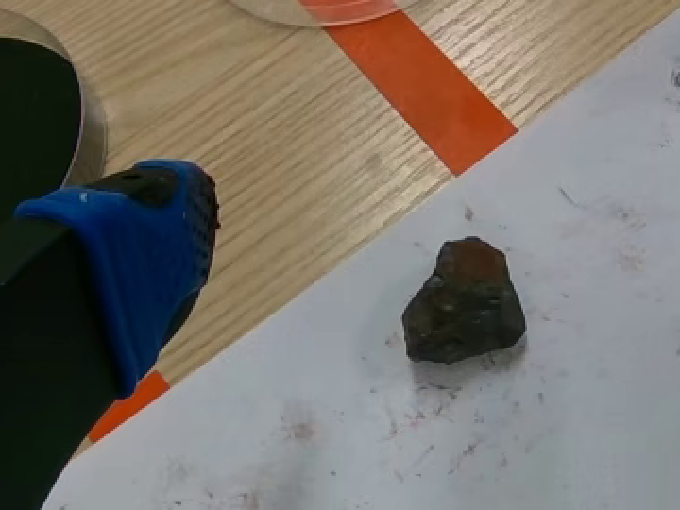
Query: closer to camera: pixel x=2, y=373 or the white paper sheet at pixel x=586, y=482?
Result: pixel x=2, y=373
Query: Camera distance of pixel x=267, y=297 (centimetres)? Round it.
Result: about 18 cm
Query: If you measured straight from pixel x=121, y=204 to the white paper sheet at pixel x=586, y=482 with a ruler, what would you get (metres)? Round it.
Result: about 0.11 m
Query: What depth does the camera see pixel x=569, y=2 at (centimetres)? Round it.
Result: about 19 cm
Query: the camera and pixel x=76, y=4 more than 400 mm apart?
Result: no
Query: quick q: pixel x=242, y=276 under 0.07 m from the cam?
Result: no
